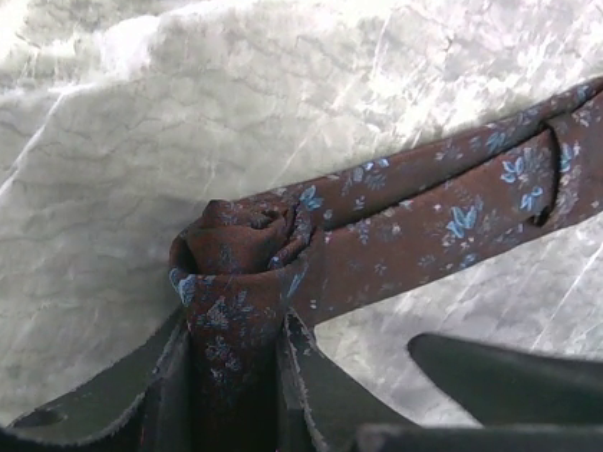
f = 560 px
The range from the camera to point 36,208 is 5.8 in.
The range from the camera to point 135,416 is 2.9 in.
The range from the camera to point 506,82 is 9.4 in.
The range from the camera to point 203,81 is 6.5 in.
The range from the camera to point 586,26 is 10.3 in.
